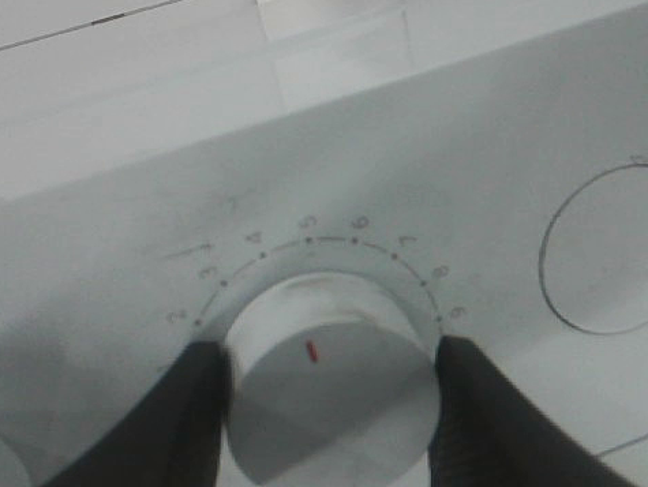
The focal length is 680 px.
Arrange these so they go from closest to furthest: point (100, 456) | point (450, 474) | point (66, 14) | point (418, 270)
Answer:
1. point (100, 456)
2. point (450, 474)
3. point (418, 270)
4. point (66, 14)

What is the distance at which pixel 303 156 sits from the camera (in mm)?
114

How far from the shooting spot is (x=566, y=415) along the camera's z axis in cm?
14.6

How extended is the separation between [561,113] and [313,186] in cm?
4.6

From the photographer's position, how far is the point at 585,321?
138 millimetres

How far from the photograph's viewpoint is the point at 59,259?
11.1 centimetres

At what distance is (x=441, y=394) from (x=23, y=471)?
0.242 feet

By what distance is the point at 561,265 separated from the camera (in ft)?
0.43

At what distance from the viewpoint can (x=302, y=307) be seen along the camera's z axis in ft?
0.36

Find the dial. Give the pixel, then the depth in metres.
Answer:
(329, 390), 0.110 metres

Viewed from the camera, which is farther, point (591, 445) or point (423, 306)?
point (591, 445)

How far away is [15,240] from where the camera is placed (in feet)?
0.36

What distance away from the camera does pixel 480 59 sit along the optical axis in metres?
0.12

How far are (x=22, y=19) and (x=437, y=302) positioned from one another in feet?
2.35

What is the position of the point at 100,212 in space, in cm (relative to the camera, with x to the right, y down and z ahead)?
(-3.6, -0.5, 11.0)

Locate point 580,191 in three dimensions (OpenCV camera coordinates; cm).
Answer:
(4.8, -1.0, 12.7)

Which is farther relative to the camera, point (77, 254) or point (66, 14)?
point (66, 14)

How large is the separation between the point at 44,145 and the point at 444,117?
0.264ft
